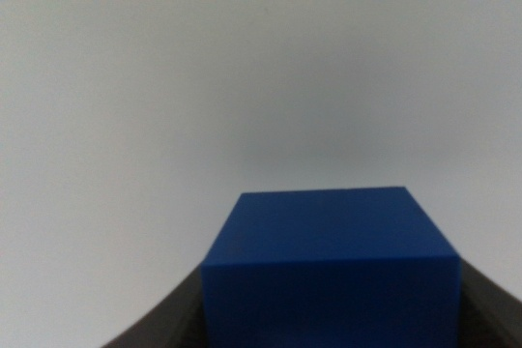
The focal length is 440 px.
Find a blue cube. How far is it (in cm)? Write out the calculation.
Position in the image: (330, 266)
Edges: (201, 267), (459, 267)
Apparent size = 459 - 201 = 258 px
Actual size ≈ 5.9 cm
Distance = focal length · actual size / apparent size = 440 · 5.9 / 258 = 10.1 cm
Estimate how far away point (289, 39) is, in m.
0.18
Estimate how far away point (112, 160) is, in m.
0.19
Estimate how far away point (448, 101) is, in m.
0.18
